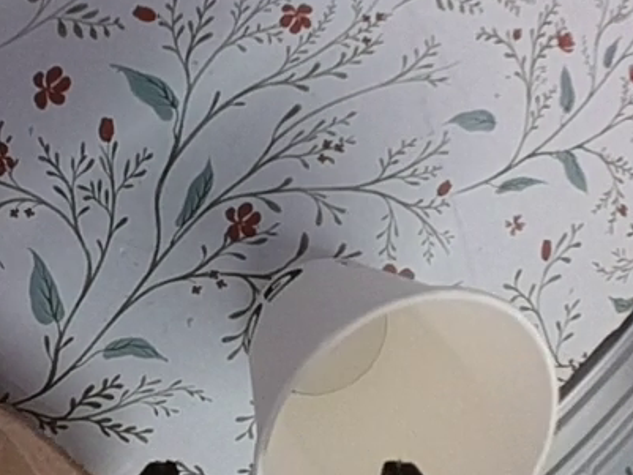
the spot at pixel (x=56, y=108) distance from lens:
19.1 cm.
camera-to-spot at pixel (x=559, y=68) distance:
24.8 cm.
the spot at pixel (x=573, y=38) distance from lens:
24.8 cm.
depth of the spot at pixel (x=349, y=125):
22.4 cm.
